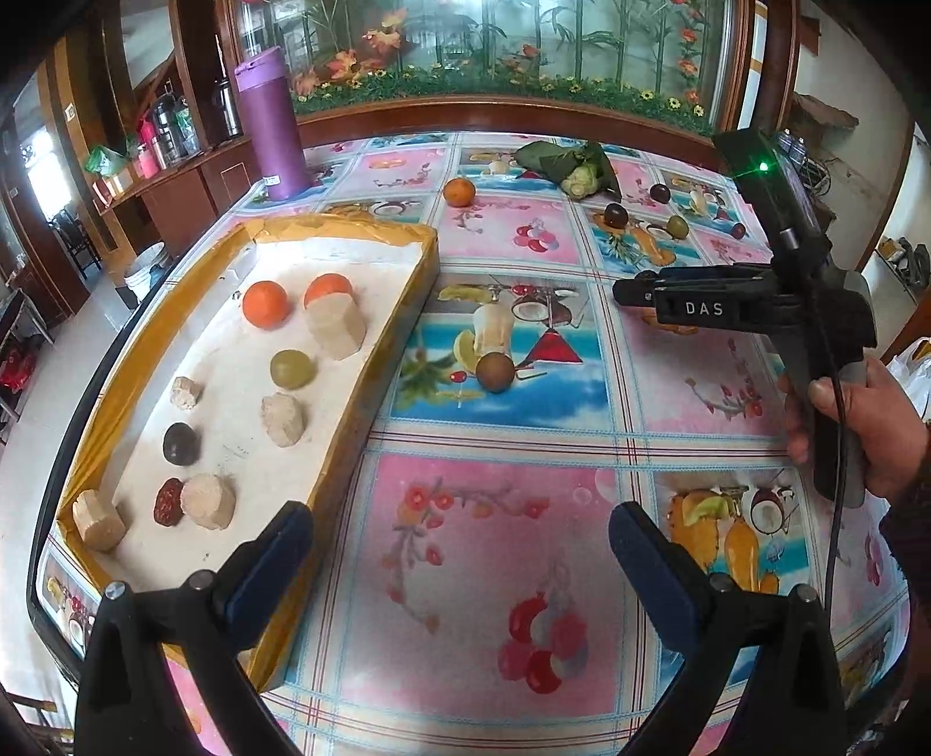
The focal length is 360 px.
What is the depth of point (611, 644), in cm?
12.3
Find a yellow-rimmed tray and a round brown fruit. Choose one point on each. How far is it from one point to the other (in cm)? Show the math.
Yellow-rimmed tray: pixel (195, 334), depth ≈ 22.9 cm
Round brown fruit: pixel (496, 374), depth ≈ 18.7 cm
Difference in the image plane ≈ 23.7 cm
Depth difference = 22.9 - 18.7 = 4.2 cm
Total distance = √(difference in the image plane² + depth difference²) = √(23.7² + 4.2²) = 24.1 cm
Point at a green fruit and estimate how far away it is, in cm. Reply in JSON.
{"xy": [292, 368], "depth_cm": 19.2}
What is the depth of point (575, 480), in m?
0.170
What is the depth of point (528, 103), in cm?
84.0
